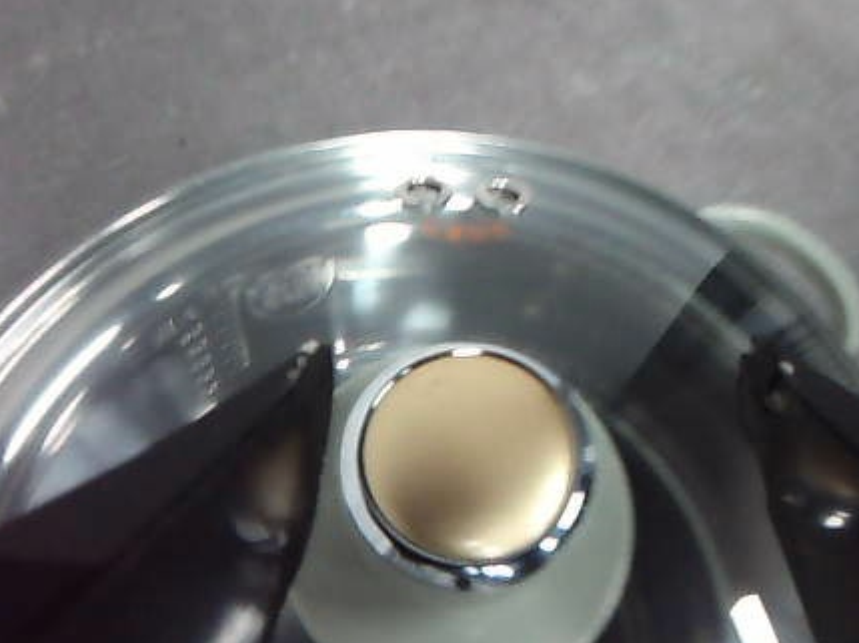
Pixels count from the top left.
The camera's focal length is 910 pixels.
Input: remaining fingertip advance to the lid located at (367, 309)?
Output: 13.5 centimeters
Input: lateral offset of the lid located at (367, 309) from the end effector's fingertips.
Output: left: 5.3 centimeters
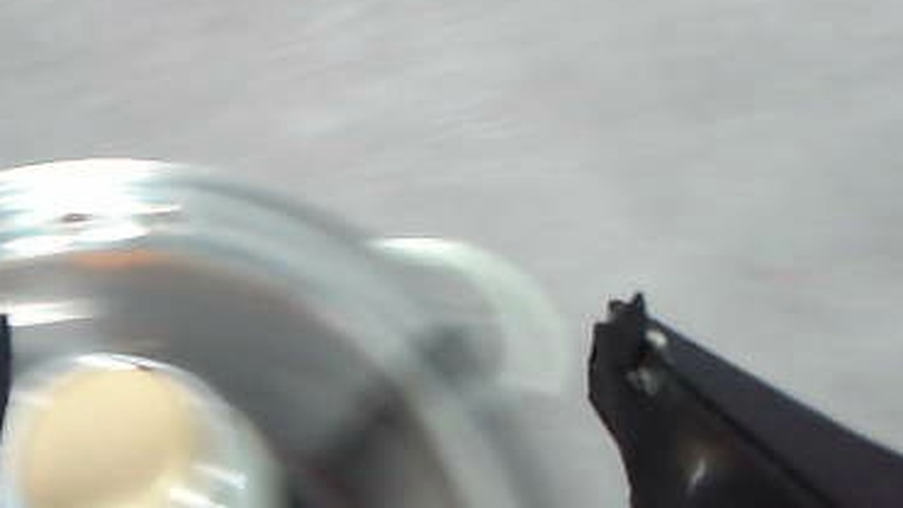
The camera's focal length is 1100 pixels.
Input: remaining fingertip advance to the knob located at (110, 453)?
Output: 6.1 centimeters
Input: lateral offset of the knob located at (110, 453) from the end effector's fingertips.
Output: left: 3.7 centimeters
